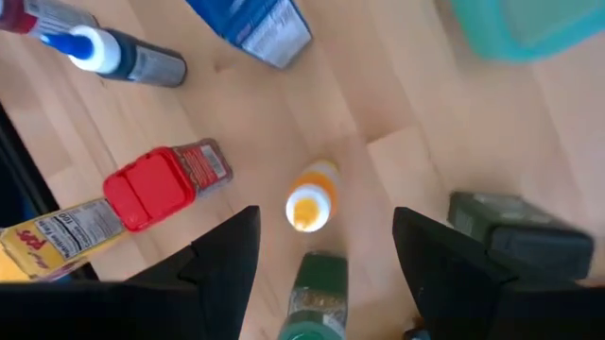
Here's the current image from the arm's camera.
Reading the image from right to left, which do you come to first, the small orange bottle at (312, 204) or the cap at (147, 189)?
the small orange bottle
Is the claim 'the cap at (147, 189) is not on the right side of the photo' correct?
yes
